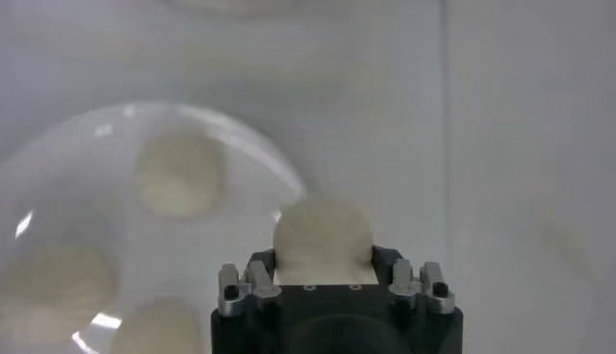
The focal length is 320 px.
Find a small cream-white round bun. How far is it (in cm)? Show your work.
Position in the image: (321, 234)
Opposite edges: (273, 241), (371, 239)
Span in pixels = √((371 − 273)² + (241 − 239)²) = 98 px
True span ≈ 7.0 cm
Depth = focal length × true span ÷ span in pixels = 320 × 7.0 ÷ 98 = 22.9 cm
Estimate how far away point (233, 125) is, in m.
0.320
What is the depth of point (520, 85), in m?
0.492
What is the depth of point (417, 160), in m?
0.424
